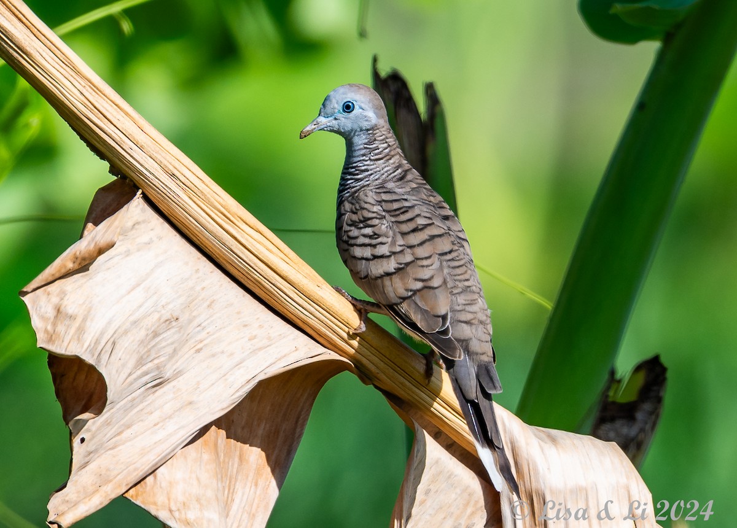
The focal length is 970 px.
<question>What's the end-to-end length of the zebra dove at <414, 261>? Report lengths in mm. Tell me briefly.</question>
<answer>At full length, the zebra dove at <414, 261> measures close to 195mm.</answer>
